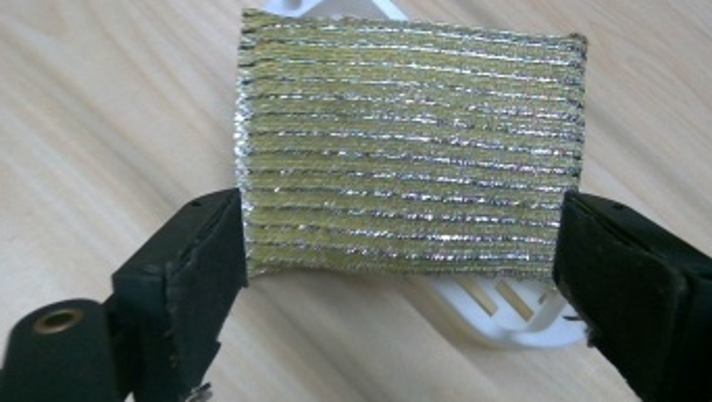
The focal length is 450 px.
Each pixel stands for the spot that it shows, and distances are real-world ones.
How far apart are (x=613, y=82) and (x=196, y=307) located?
0.227 meters

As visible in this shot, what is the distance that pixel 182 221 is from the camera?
82 mm

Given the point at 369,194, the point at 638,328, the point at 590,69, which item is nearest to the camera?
the point at 638,328

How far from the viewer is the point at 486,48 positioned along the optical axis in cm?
15.5

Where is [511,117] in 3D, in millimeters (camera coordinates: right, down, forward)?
(53, -28, 153)

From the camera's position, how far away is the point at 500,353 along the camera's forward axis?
173 millimetres

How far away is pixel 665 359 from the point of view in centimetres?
6.7

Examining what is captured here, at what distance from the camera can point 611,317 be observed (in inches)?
3.14

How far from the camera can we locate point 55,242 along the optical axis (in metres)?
0.160

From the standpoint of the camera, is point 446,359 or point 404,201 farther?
point 446,359

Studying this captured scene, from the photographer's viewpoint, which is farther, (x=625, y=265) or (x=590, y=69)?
(x=590, y=69)

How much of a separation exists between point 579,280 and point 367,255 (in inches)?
2.78

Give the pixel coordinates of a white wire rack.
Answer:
(502, 319)

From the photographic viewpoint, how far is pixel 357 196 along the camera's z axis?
14.8 cm

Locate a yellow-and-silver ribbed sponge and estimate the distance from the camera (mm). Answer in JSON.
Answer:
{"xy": [409, 148], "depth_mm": 148}

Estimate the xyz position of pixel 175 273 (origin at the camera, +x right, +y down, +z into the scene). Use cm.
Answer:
(-2.7, 1.1, 6.8)

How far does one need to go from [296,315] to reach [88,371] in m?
0.113

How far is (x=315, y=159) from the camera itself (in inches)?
5.82
